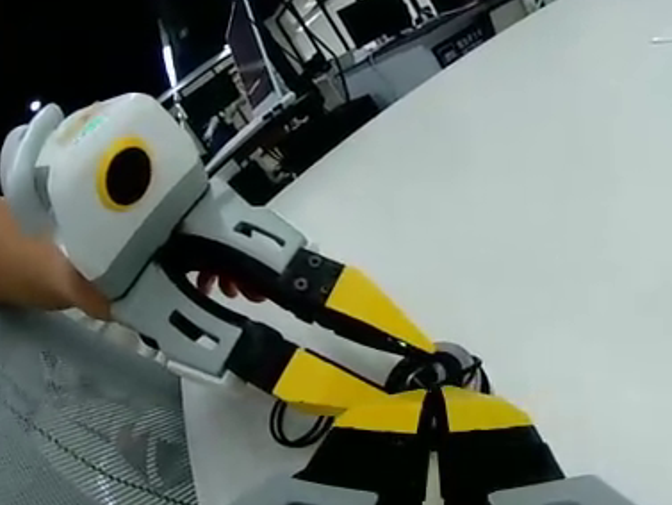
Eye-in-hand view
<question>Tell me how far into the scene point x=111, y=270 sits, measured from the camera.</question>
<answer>Around 13.7cm</answer>
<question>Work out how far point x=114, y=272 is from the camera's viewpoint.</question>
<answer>Around 14.0cm</answer>
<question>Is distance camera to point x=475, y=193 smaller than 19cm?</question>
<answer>No</answer>
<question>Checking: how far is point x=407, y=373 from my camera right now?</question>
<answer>Around 14.8cm</answer>
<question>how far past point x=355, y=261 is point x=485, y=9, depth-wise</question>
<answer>Around 142.9cm</answer>
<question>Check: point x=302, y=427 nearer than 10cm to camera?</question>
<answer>No</answer>
